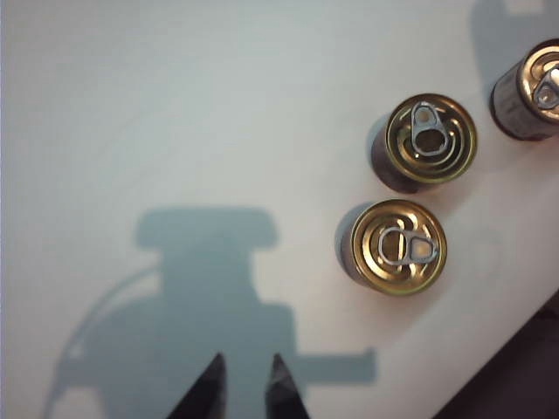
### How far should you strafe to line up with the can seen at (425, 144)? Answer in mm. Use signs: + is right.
+87

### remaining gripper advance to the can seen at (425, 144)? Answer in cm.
15

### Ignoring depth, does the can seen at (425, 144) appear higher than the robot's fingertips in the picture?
yes

